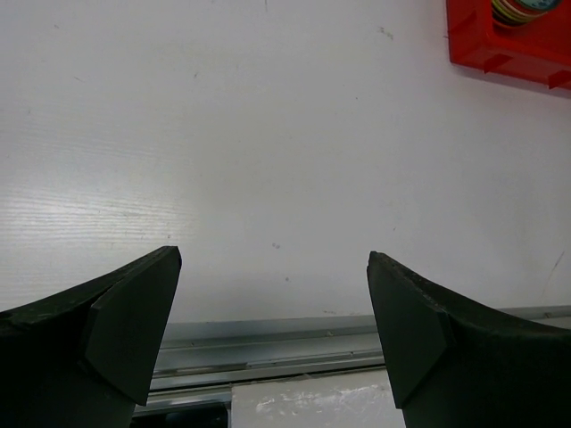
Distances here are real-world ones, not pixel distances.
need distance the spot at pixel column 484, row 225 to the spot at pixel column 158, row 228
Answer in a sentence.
The distance from the spot at pixel column 484, row 225 to the spot at pixel column 158, row 228 is 448 millimetres.

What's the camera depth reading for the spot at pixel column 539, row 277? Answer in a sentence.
The range from the camera to the spot at pixel column 539, row 277 is 539 millimetres.

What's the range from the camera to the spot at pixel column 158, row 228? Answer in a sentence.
The z-distance from the camera to the spot at pixel column 158, row 228 is 361 millimetres.

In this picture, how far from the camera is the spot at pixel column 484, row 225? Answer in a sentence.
Relative to the camera, the spot at pixel column 484, row 225 sits at a depth of 510 millimetres.

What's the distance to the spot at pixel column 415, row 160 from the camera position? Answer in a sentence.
From the lens, the spot at pixel column 415, row 160 is about 478 millimetres away.

